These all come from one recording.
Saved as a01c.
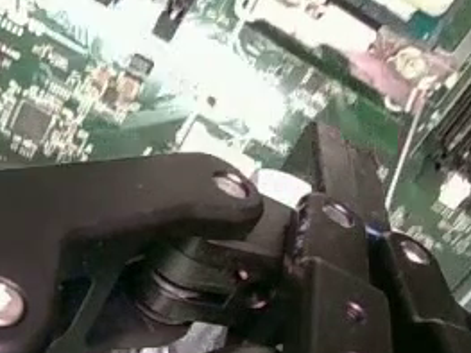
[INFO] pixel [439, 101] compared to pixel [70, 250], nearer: pixel [70, 250]
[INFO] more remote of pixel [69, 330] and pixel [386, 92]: pixel [386, 92]
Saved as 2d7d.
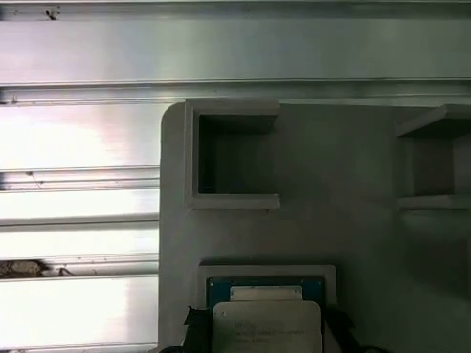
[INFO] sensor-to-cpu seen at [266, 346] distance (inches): 6
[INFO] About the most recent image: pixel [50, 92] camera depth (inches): 7
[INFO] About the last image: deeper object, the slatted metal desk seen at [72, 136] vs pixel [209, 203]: slatted metal desk seen at [72, 136]
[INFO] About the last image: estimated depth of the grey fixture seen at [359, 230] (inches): 7
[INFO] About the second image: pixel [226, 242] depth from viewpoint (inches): 7
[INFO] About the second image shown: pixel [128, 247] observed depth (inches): 7
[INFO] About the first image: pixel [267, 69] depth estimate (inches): 9
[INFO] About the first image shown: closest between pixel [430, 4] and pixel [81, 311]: pixel [81, 311]
